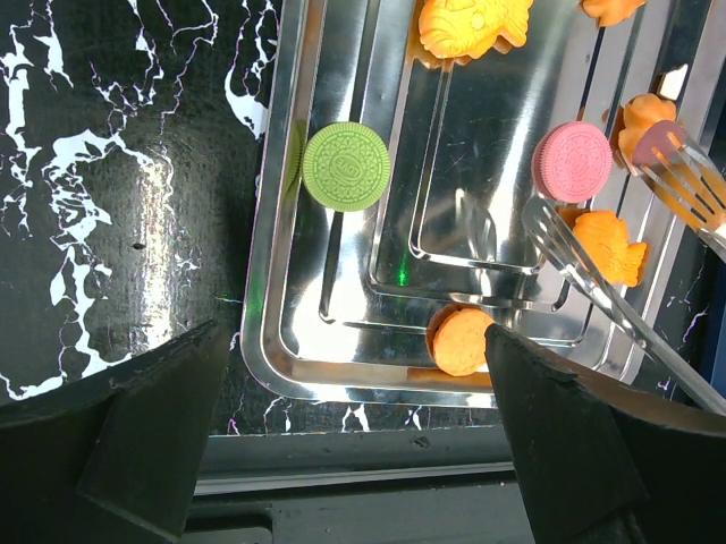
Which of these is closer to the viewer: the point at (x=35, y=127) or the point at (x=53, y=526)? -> the point at (x=53, y=526)
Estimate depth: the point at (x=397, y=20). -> ~8.6 inches
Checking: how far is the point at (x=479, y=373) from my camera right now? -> ~10.8 inches
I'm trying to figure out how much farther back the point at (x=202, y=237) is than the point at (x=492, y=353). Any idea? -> ~3.0 inches
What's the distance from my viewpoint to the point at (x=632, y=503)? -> ~2.8 inches
